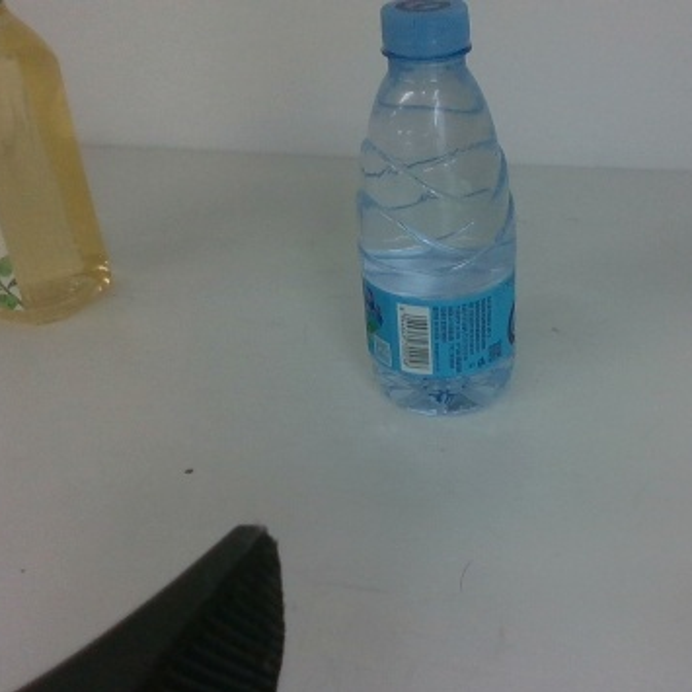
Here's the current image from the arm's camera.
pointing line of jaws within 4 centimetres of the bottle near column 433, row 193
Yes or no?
Yes.

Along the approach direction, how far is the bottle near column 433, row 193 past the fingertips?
229 millimetres.

